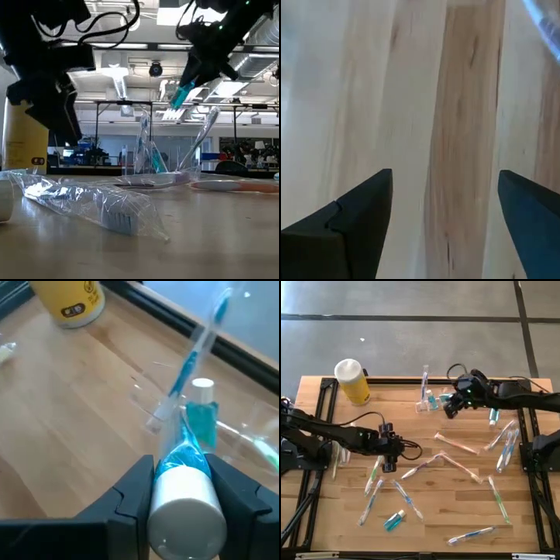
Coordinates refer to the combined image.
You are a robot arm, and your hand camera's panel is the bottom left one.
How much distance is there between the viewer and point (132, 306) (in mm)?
453

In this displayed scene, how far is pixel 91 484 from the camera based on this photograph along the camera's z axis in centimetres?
32.7

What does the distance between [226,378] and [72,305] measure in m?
0.275

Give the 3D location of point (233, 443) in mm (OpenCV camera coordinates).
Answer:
(118, 30, 307)

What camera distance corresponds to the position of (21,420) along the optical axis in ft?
1.295

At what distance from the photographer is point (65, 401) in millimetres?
393

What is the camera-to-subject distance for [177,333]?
405mm

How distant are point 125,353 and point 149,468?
0.345 meters

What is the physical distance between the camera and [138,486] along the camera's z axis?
7.4cm

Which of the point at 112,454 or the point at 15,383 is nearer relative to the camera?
the point at 112,454

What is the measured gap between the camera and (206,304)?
40.5 cm

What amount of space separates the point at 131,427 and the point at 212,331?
187 mm

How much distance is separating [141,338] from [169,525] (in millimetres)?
385

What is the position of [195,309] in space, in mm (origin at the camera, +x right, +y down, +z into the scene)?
(92, -181, 403)

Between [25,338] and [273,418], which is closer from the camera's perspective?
[273,418]

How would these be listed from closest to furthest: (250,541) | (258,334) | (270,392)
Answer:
1. (250,541)
2. (270,392)
3. (258,334)

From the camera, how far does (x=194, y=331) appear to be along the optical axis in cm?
38.4
